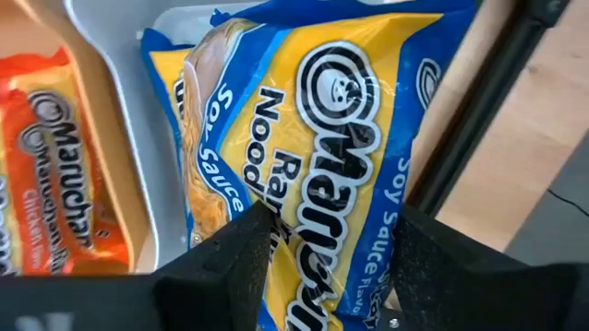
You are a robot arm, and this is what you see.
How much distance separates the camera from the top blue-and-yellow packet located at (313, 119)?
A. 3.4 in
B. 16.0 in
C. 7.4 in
A
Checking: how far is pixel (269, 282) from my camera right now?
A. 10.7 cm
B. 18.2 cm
A
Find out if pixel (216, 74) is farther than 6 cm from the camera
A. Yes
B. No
A
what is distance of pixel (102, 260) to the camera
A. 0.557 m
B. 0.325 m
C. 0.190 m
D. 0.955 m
C
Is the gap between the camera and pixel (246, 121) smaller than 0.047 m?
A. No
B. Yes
A
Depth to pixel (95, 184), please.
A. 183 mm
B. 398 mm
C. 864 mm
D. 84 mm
A
